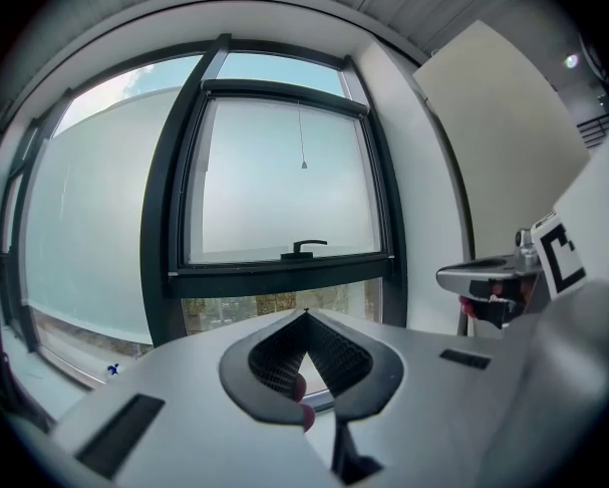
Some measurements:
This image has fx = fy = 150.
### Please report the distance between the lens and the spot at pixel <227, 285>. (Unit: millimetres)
Approx. 435 mm

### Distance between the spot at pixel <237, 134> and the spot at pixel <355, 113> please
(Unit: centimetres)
Approx. 61 cm

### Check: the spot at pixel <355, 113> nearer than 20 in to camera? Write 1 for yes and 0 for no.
0

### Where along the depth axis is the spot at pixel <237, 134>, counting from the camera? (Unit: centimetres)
Approx. 52 cm

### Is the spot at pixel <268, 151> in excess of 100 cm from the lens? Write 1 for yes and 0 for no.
0

